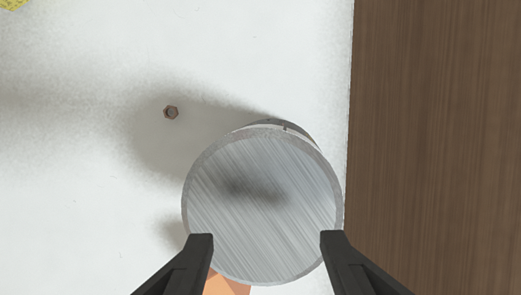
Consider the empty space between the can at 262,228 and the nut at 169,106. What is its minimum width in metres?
0.044 m
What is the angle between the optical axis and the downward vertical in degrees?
9 deg
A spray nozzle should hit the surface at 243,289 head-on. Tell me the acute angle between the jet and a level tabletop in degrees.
0 deg
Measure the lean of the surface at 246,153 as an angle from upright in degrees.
90 deg
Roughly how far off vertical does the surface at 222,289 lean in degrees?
90 deg
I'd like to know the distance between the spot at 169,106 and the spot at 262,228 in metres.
0.141 m
